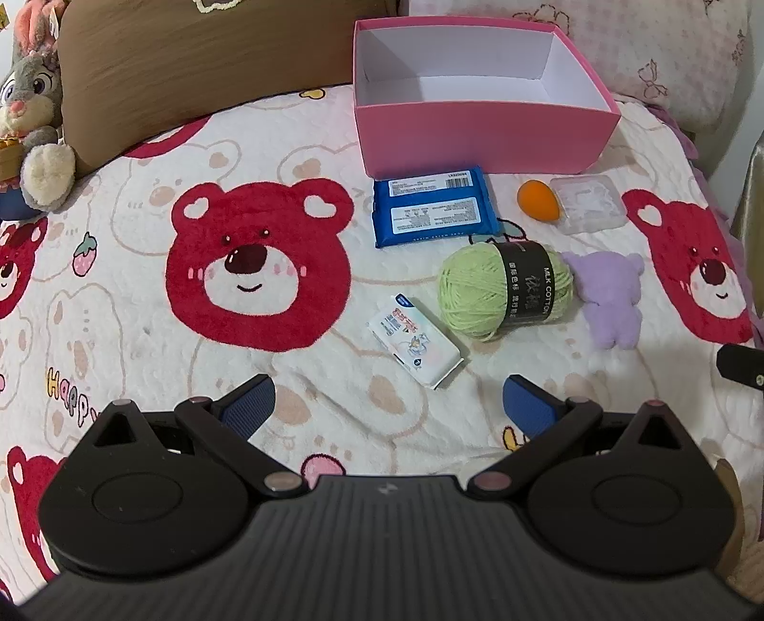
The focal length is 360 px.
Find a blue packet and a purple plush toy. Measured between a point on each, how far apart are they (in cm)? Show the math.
Blue packet: pixel (449, 203), depth: about 36.5 cm
Purple plush toy: pixel (606, 279), depth: about 30.2 cm
Offset in the image plane: about 17.0 cm
Depth offset = 36.5 - 30.2 = 6.3 cm
Straight-line distance = sqrt(offset in the image plane^2 + depth offset^2) = sqrt(17.0^2 + 6.3^2) = 18.1 cm
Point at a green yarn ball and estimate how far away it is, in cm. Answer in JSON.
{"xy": [473, 277], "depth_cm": 27.8}
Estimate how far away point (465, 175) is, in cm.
37.1
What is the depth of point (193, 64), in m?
0.386
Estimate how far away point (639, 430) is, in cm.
6.8
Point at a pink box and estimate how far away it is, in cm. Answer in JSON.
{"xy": [449, 91], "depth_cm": 45.1}
